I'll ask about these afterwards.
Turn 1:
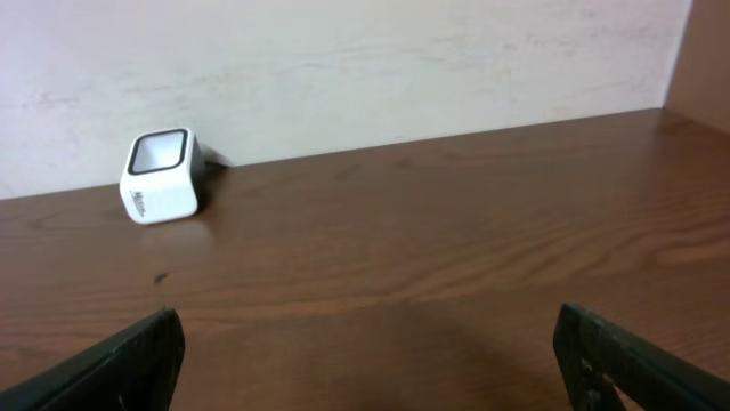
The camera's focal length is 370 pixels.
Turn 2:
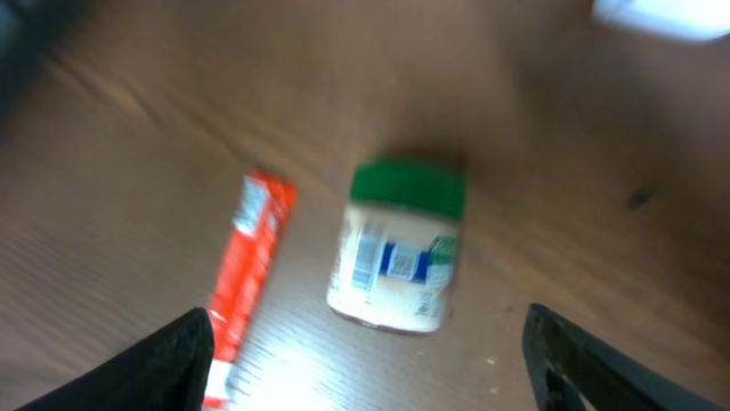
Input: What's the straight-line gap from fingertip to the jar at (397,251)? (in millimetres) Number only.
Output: 91
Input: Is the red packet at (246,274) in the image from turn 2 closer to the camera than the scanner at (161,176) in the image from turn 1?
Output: yes
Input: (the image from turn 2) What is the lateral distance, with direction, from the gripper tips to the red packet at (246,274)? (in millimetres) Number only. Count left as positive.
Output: 77
